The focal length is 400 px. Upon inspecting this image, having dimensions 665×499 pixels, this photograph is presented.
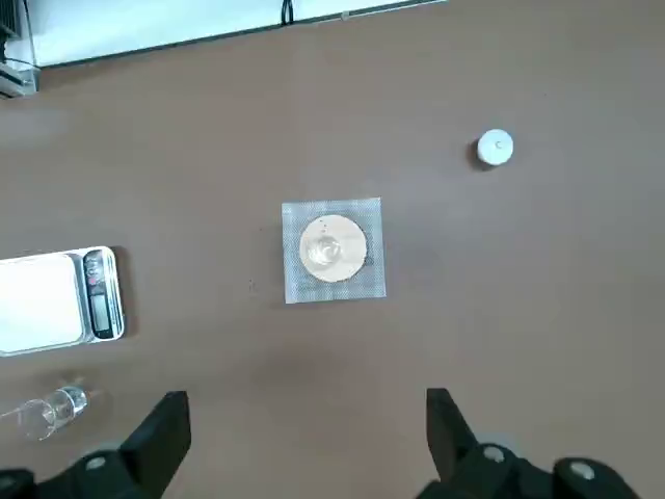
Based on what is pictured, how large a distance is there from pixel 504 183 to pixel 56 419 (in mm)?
769

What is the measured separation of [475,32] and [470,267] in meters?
0.364

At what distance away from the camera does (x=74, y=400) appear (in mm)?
618

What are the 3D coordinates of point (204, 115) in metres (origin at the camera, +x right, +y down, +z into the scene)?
(-0.206, -0.215, 0.638)

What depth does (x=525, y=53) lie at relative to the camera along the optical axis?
61.6 cm

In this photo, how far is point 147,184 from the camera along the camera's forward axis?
642 millimetres

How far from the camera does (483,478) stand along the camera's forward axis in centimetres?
8.7

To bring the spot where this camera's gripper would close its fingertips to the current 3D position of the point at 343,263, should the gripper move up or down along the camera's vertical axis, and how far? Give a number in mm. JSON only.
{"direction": "up", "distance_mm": 39}

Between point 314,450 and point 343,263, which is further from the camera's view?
point 314,450

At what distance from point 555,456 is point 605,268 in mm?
300

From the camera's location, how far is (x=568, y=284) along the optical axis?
61.3cm

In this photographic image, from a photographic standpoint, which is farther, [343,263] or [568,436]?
[568,436]

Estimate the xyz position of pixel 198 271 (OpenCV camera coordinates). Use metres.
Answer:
(-0.214, 0.033, 0.638)

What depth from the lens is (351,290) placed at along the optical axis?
0.506m

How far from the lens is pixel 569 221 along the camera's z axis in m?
0.613

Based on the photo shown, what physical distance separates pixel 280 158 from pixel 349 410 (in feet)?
1.344

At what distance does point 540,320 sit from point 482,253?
137 mm

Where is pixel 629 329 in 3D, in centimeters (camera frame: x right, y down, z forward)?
(45.1, 11.9, 60.9)

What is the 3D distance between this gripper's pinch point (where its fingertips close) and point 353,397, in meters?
0.506

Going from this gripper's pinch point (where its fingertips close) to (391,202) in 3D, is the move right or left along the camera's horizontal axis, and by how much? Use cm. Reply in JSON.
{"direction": "right", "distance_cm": 9.7}

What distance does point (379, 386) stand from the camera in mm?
627

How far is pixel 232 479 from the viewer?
25.10 inches

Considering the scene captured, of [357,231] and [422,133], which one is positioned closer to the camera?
[357,231]

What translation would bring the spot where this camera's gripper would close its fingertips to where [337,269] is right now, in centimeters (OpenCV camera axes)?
(1.3, -3.2, 34.4)

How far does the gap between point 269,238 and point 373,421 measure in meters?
0.329
